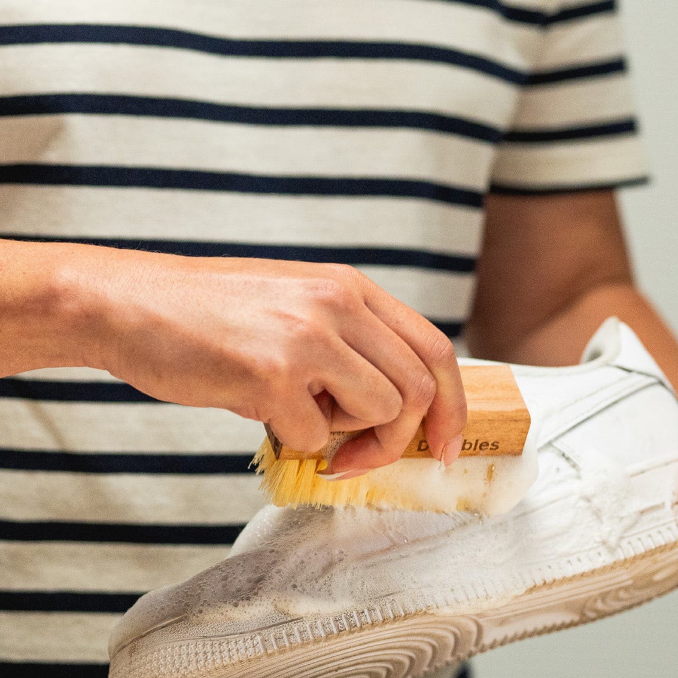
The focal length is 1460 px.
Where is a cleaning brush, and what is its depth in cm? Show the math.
Location: (417, 470)
Edge pixels: (264, 491), (528, 440)
Span in pixels = sqrt((528 - 264)^2 + (491 - 440)^2) = 269 px
True span: about 11.5 cm
Distance = focal length * true span / span in pixels = 1460 * 11.5 / 269 = 62.4 cm
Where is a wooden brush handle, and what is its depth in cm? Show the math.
Location: (483, 418)
Edge pixels: (278, 458), (524, 406)
Span in pixels = sqrt((524 - 278)^2 + (458 - 406)^2) = 251 px
True span: about 10.7 cm
Distance = focal length * true span / span in pixels = 1460 * 10.7 / 251 = 62.2 cm
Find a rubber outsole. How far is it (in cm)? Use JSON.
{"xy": [370, 647], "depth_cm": 63.2}
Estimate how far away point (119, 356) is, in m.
0.551
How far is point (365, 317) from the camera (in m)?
0.552
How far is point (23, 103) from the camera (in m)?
0.757
